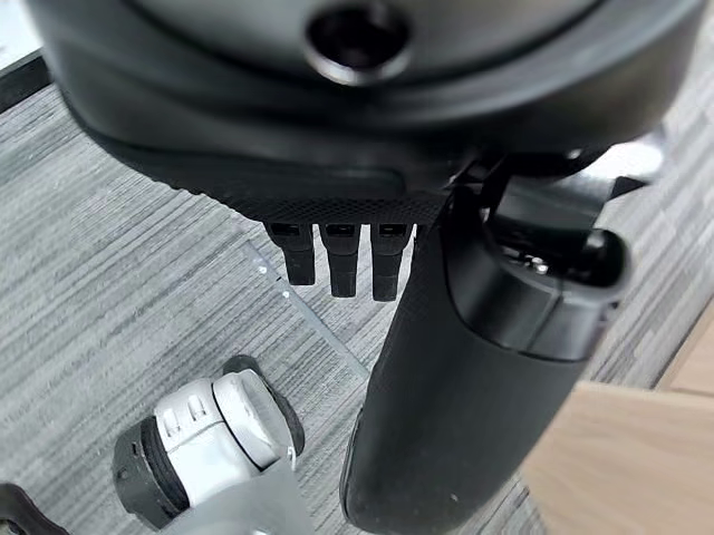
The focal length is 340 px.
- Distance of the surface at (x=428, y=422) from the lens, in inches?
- 2.7 in
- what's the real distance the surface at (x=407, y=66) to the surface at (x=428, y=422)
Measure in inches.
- 2.5 in
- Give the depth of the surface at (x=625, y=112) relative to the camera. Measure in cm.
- 4.6 cm
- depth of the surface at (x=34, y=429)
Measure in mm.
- 434 mm
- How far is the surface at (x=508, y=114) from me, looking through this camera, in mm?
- 46 mm
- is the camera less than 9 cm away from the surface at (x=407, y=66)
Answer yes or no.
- Yes
